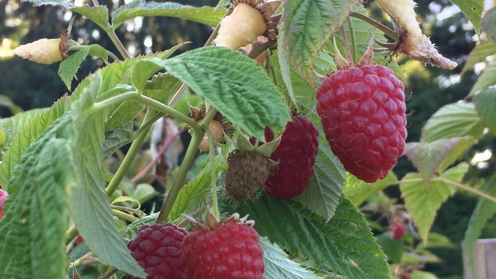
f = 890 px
Operator: The ripe red raspberry at <364, 119> — how wide is it in reality?
Robot: 2.1 centimeters
